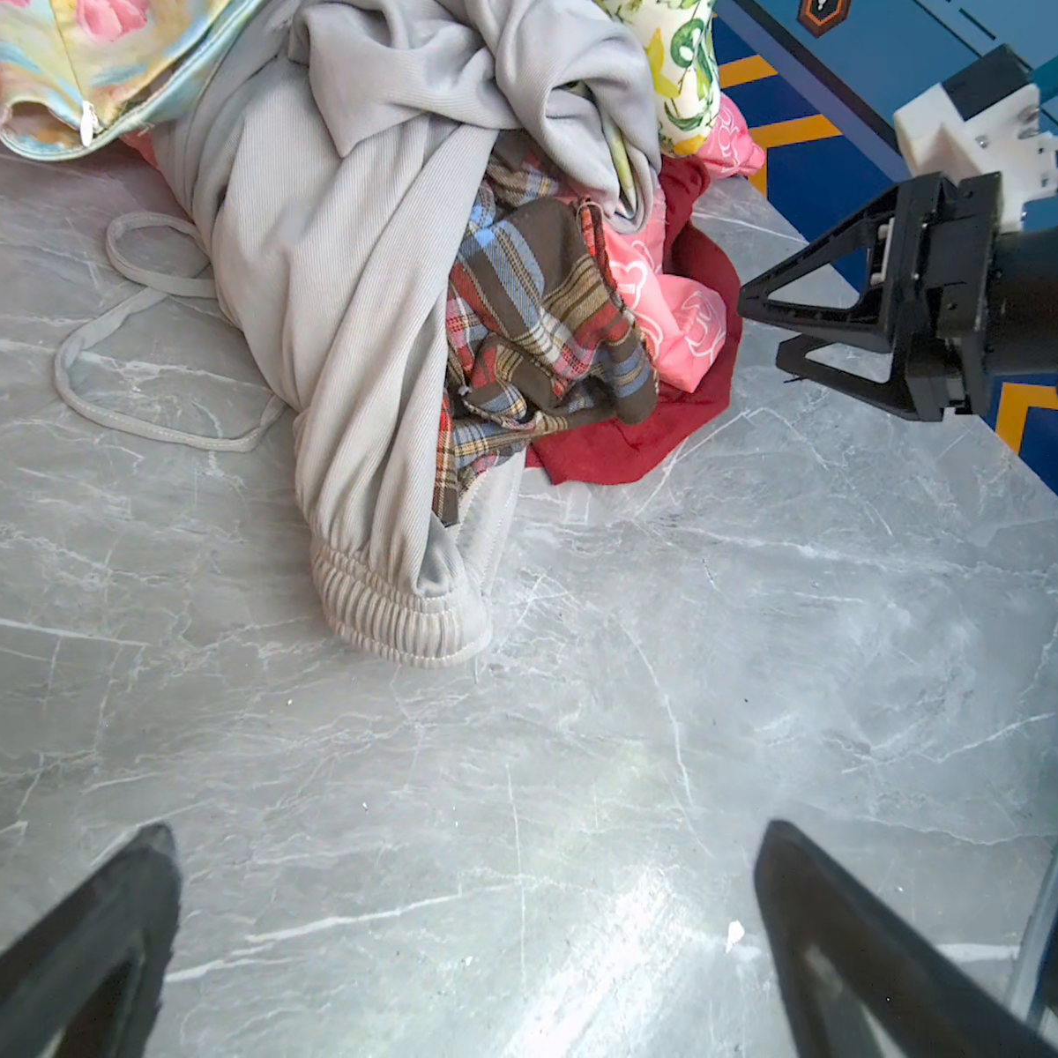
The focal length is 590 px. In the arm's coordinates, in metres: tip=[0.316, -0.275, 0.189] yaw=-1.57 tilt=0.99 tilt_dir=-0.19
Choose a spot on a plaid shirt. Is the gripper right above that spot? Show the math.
Plaid shirt: pixel (544, 331)
Going straight down, the gripper lands at: (354, 864)
Gap right in the image ≈ 0.057 m
Gap up in the image ≈ 0.197 m
Image right, in the arm's axes = (cos(yaw), sin(yaw)) = (cos(-1.57), sin(-1.57)) = (0.001, -1.000)
Image up, in the arm's axes = (-sin(yaw), cos(yaw)) = (1.000, 0.001)
Move = gap right · image right + gap up · image up = 0.057 · (0.001, -1.000) + 0.197 · (1.000, 0.001) = (0.197, -0.057) m
Goal = tip + move = (0.316, -0.275) + (0.197, -0.057) = (0.513, -0.332) m
Distance to move = √(0.197² + (-0.057)²) = 0.205 m
Lined up (within 0.02 m)? 0.205 ≥ 0.02, so no
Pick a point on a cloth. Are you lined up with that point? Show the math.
Cloth: pixel (680, 301)
Going straight down, the gripper lands at: (354, 864)
Gap right in the image ≈ 0.164 m
Gap up in the image ≈ 0.280 m
Image right, in the arm's axes = (cos(yaw), sin(yaw)) = (cos(-1.57), sin(-1.57)) = (0.001, -1.000)
Image up, in the arm's axes = (-sin(yaw), cos(yaw)) = (1.000, 0.001)
Move = gap right · image right + gap up · image up = 0.164 · (0.001, -1.000) + 0.280 · (1.000, 0.001) = (0.280, -0.164) m
Goal = tip + move = (0.316, -0.275) + (0.280, -0.164) = (0.596, -0.439) m
Distance to move = √(0.280² + (-0.164)²) = 0.324 m
Lined up (within 0.02 m)? 0.324 ≥ 0.02, so no
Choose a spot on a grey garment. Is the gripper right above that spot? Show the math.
Grey garment: pixel (342, 275)
Going straight down, the gripper lands at: (354, 864)
Gap right in the image ≈ -0.033 m
Gap up in the image ≈ 0.199 m
Image right, in the arm's axes = (cos(yaw), sin(yaw)) = (cos(-1.57), sin(-1.57)) = (0.001, -1.000)
Image up, in the arm's axes = (-sin(yaw), cos(yaw)) = (1.000, 0.001)
Move = gap right · image right + gap up · image up = -0.033 · (0.001, -1.000) + 0.199 · (1.000, 0.001) = (0.199, 0.033) m
Goal = tip + move = (0.316, -0.275) + (0.199, 0.033) = (0.515, -0.242) m
Distance to move = √(0.199² + 0.033²) = 0.202 m
Lined up (within 0.02 m)? 0.202 ≥ 0.02, so no
